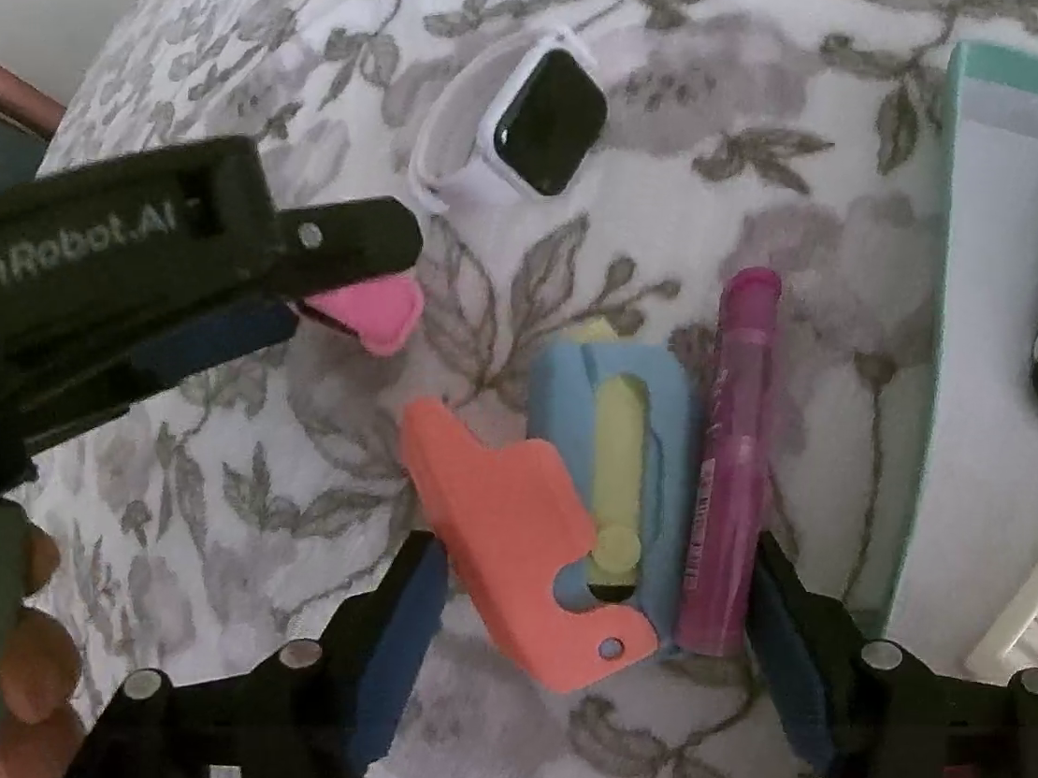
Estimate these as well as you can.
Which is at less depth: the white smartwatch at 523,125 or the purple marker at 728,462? The purple marker.
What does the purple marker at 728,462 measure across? 0.013 metres.
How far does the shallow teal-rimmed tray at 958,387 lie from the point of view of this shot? 0.111 metres.
